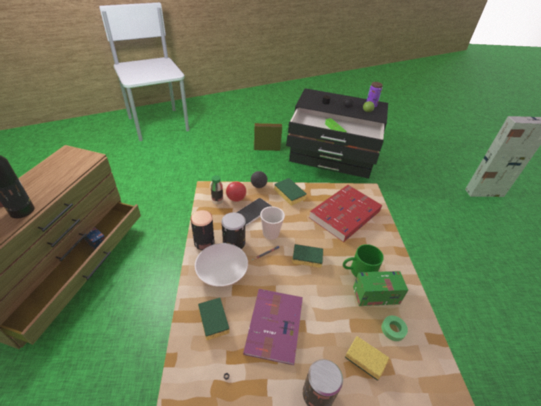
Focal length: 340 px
How long would a straight line from the book near (274, 327) to the spot at pixel (497, 141) be? In centimeters, please. Digits only. 199
The spot at pixel (359, 227) or the sponge near (367, 358), farther from camera? spot at pixel (359, 227)
which is deeper the spot at pixel (356, 270) or the spot at pixel (101, 201) spot at pixel (101, 201)
which is deeper the book near (274, 327) or the spot at pixel (237, 183) spot at pixel (237, 183)
Any idea how far the sponge near (367, 358) is from the spot at pixel (237, 183)? In centimeters, please. Digits only. 70
I need to know: is the spot at pixel (498, 231) nearer the camera than the spot at pixel (302, 224) is? no
